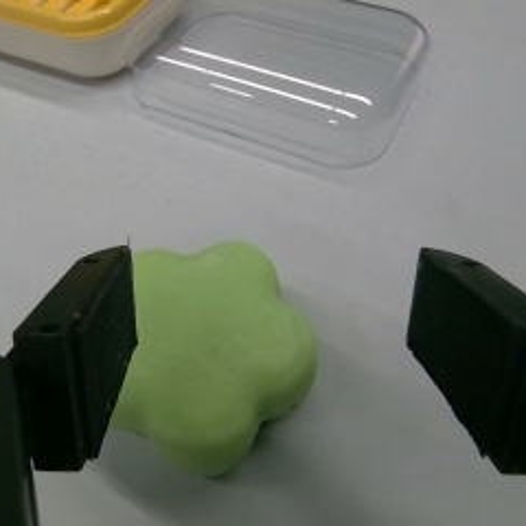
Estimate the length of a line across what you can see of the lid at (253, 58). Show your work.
True size ≈ 13.4 cm
Endpoints: (167, 33), (407, 105)
Size in the image = √((407 − 167)² + (105 − 33)²) = 251 px
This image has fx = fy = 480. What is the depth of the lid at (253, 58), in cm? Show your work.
Depth = focal length × true size / size in the image = 480 × 13.4 / 251 = 25.6 cm
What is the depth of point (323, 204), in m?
0.194
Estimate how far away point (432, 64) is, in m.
0.245
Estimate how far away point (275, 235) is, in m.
0.186
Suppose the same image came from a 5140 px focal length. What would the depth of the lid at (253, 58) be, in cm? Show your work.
Depth = focal length × true size / size in the image = 5140 × 13.4 / 251 = 274.4 cm
